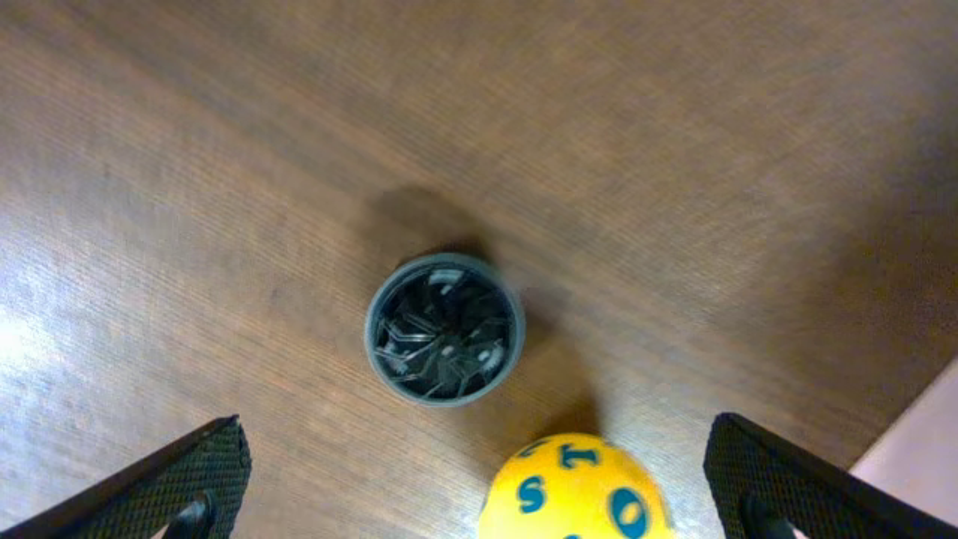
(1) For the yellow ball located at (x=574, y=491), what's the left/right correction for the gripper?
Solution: Right 1 inch
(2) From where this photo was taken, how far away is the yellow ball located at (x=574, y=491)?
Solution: About 6 inches
